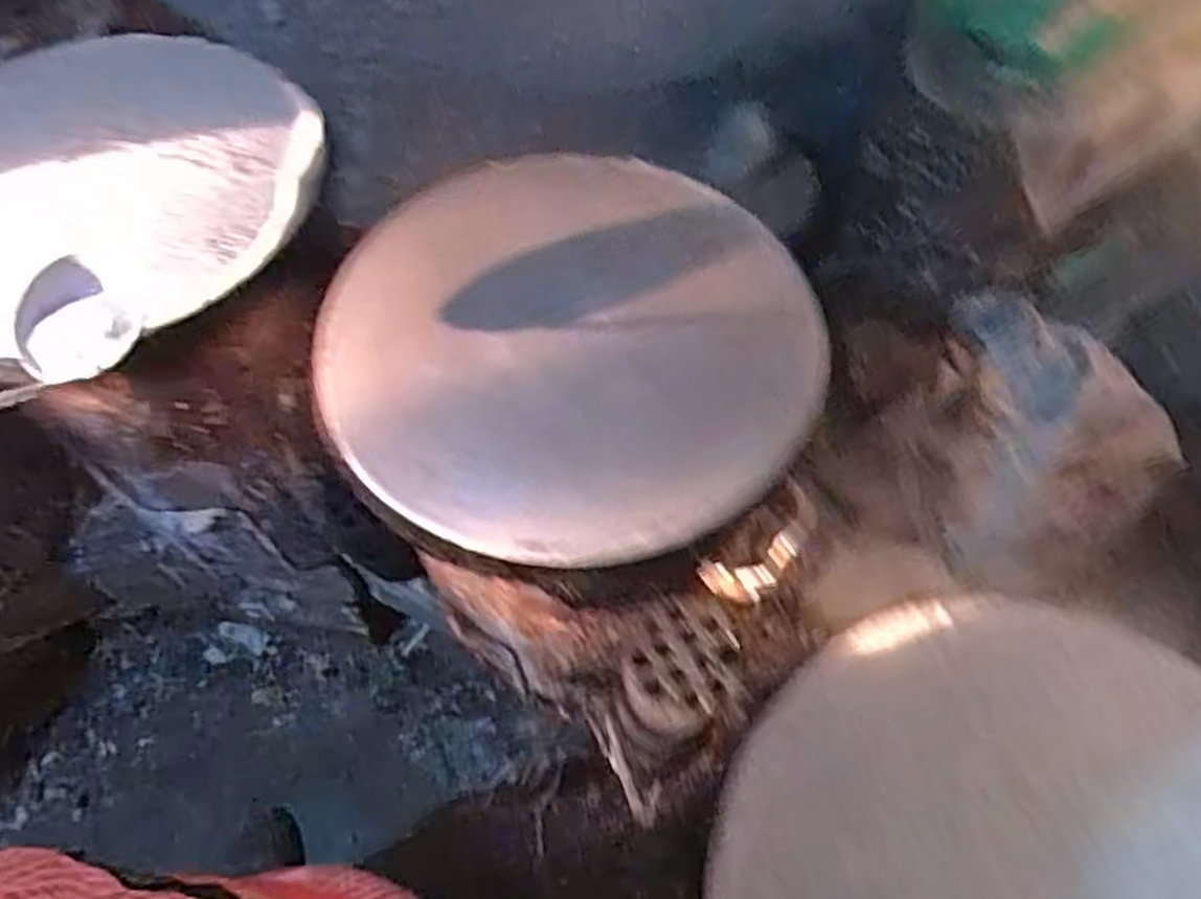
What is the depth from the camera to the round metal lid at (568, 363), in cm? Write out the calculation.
Edge pixels: (311, 360), (828, 360)
Actual size parallel to the image plane ≈ 39.9 cm
Size in the image = 828 - 311 = 517 px
Focal length ≈ 830 px
Distance = focal length · actual size / size in the image = 830 · 39.9 / 517 = 64.1 cm
